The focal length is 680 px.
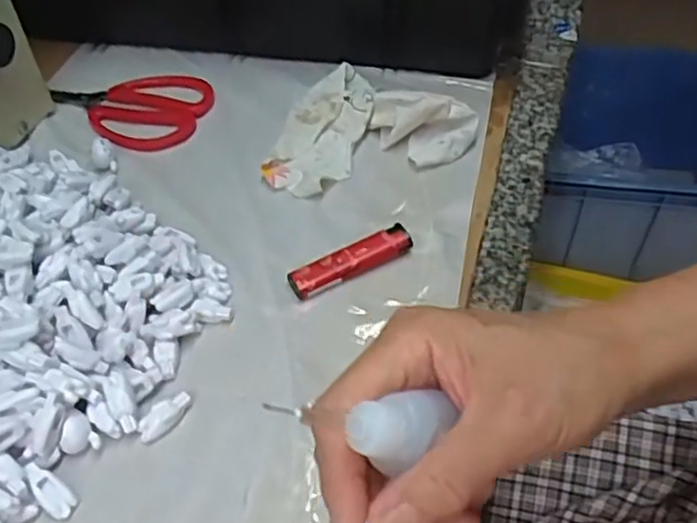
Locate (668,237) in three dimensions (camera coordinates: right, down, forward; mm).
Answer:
(565, -43, 1195)

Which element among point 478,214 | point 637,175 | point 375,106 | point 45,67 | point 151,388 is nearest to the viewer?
point 151,388

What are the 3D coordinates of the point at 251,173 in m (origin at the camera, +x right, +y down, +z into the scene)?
(-0.067, -0.060, 0.467)

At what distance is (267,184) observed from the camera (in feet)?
1.479

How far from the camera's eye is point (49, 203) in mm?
394

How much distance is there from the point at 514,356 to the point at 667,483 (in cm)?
21.6

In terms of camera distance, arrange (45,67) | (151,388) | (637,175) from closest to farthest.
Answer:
1. (151,388)
2. (45,67)
3. (637,175)

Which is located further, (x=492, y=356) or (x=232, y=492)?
(x=232, y=492)

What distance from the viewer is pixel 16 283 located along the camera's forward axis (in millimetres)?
350

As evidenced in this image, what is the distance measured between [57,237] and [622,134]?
140.0 cm

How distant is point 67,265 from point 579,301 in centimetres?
108.4

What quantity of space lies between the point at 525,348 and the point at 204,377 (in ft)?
0.629

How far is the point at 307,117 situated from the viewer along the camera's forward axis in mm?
490

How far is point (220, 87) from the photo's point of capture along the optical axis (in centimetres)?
54.3

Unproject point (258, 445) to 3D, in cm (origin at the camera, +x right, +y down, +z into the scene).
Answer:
(-4.4, 8.9, 32.9)

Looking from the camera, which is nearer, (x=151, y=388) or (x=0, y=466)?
(x=0, y=466)

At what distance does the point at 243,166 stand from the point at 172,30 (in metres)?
0.182

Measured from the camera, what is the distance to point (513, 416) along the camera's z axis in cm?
21.4

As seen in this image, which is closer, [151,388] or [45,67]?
[151,388]

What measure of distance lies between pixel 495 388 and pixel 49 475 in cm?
21.4

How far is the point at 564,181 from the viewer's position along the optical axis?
3.743 feet

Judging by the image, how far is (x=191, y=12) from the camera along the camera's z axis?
0.555m

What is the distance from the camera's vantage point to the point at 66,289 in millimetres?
354
